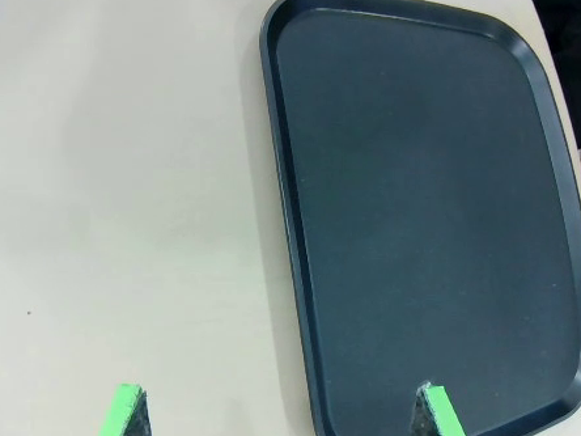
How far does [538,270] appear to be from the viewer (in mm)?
341

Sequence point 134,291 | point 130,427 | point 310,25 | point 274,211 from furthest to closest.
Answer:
point 310,25, point 274,211, point 134,291, point 130,427

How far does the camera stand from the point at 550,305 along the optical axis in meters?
0.338

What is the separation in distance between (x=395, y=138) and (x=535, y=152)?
143 millimetres

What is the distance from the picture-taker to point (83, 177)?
0.258 metres

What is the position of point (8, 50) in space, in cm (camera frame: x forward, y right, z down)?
(25.9, -18.3, -11.5)

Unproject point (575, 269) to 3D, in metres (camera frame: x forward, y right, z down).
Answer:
(0.353, 0.245, 0.038)

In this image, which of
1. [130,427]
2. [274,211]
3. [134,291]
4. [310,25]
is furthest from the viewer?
[310,25]

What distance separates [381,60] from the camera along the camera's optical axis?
1.097 ft

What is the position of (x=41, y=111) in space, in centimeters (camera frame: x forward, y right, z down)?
(25.8, -15.2, -6.8)

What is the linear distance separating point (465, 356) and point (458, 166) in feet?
0.452

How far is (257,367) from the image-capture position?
0.264 meters

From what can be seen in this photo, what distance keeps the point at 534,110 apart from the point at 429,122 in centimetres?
12.5

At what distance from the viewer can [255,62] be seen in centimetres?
30.7

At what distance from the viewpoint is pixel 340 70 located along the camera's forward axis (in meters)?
0.322

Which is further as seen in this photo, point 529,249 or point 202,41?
point 529,249

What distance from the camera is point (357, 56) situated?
0.328 meters

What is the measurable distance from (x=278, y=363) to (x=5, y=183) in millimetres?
195

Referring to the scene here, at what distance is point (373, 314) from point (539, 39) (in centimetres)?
33.6

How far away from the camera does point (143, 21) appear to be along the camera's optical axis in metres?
0.290

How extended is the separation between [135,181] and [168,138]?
3.4 centimetres

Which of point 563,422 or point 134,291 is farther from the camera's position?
point 563,422

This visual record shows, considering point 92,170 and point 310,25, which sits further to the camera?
point 310,25
